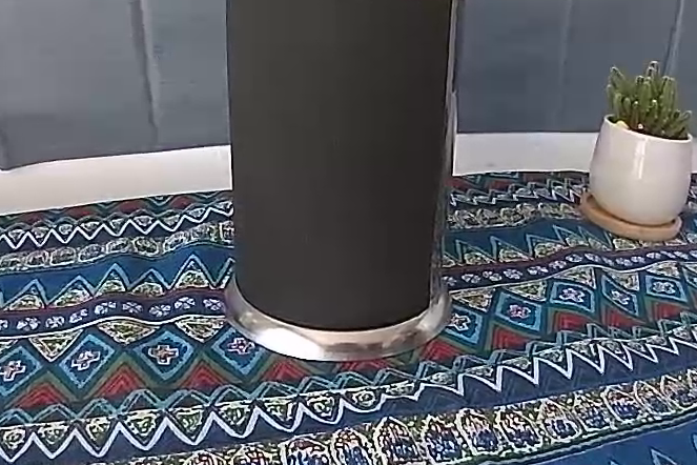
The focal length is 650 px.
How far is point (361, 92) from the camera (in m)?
0.241
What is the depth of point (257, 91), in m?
0.258
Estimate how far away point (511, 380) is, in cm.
27.2
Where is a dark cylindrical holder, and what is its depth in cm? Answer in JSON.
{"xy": [341, 80], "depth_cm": 23.9}
